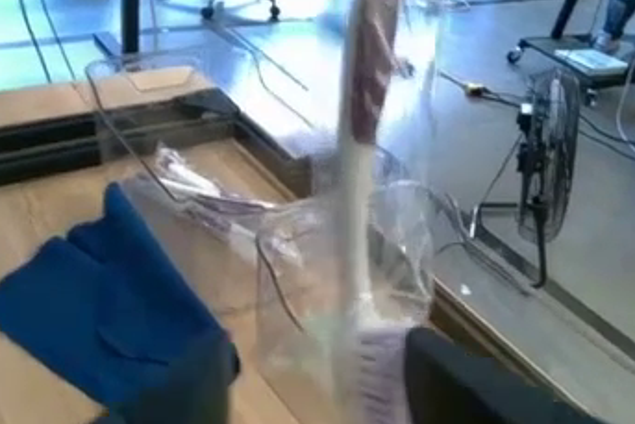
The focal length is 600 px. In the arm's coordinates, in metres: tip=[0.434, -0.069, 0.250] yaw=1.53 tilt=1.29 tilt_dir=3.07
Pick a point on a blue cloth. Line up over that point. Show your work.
Blue cloth: pixel (99, 308)
Spot straight below the gripper: below the image
Error right in the image ≈ -0.118 m
Error up in the image ≈ 0.252 m
Image right, in the arm's axes = (cos(yaw), sin(yaw)) = (cos(1.53), sin(1.53)) = (0.041, 0.999)
Image up, in the arm's axes = (-sin(yaw), cos(yaw)) = (-0.999, 0.041)
Move = error right * image right + error up * image up = -0.118 * (0.041, 0.999) + 0.252 * (-0.999, 0.041) = (-0.257, -0.108) m
Goal = tip + move = (0.434, -0.069) + (-0.257, -0.108) = (0.177, -0.177) m
Distance to move = sqrt((-0.257)^2 + (-0.108)^2) = 0.279 m
Lined up already (within 0.02 m)? 0.279 >= 0.02, so no
